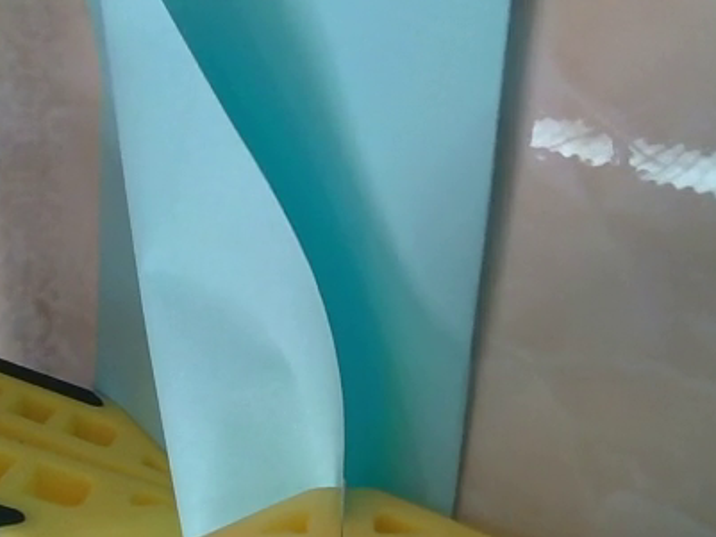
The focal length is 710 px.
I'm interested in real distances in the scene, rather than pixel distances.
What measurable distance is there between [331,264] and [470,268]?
20 mm

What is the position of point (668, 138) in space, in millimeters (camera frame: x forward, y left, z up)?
(66, -29, 12)

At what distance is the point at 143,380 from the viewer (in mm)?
138

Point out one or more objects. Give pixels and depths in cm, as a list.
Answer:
- sheet [395,145]: 8.4 cm

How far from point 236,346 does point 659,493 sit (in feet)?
0.19

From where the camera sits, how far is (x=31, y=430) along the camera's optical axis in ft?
0.41

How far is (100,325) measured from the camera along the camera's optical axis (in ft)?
0.48

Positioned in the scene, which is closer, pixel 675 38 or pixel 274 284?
pixel 675 38

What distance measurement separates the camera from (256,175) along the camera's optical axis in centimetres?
9.5

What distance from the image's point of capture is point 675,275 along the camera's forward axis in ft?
0.22

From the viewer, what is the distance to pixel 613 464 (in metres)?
0.07

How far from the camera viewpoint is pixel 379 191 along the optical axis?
0.284 ft

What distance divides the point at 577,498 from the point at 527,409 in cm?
1.1

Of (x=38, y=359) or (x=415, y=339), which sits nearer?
(x=415, y=339)

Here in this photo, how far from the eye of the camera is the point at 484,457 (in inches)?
3.30

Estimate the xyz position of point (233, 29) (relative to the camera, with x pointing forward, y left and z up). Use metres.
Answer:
(0.101, 0.018, 0.035)

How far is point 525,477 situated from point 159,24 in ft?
0.26
